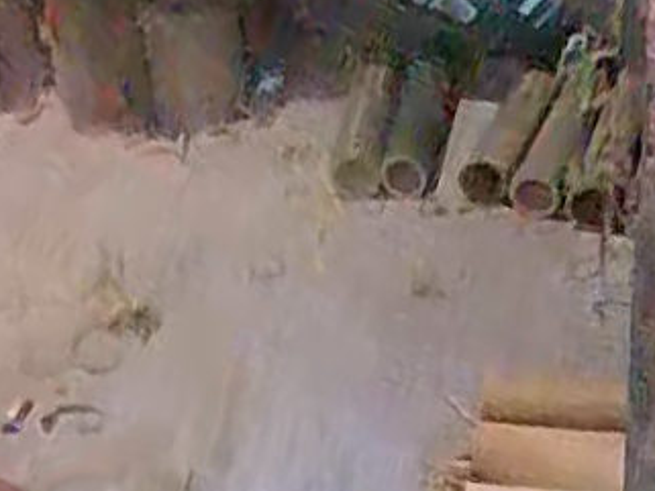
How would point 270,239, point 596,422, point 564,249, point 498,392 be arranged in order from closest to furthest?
point 596,422 → point 498,392 → point 564,249 → point 270,239

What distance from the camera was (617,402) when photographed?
1038 millimetres

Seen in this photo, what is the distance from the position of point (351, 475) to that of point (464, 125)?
56.0 centimetres

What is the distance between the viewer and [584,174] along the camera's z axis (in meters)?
1.34

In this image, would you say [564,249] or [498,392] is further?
[564,249]

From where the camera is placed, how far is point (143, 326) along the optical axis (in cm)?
151.2

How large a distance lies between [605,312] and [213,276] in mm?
597

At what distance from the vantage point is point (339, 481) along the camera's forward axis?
1.41 m

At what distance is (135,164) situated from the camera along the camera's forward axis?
1788 mm

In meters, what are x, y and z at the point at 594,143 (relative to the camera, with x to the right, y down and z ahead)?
(0.295, -0.114, 1.267)

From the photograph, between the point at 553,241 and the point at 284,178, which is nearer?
the point at 553,241

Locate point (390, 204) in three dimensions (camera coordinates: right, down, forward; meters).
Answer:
(0.091, -0.057, 1.648)

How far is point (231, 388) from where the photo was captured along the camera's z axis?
5.200ft

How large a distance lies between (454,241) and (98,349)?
484 millimetres

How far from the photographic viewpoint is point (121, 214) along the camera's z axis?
1.77 m

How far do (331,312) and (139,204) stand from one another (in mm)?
376

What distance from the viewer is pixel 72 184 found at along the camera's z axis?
1.76 meters

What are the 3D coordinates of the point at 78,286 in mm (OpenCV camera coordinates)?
(-314, 54, 1552)

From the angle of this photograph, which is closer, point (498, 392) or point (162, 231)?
point (498, 392)

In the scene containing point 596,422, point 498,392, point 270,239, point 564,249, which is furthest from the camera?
point 270,239

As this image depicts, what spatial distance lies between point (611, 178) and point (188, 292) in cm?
68.0

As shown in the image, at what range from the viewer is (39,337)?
1.57 meters

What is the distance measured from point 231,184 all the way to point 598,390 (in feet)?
2.64
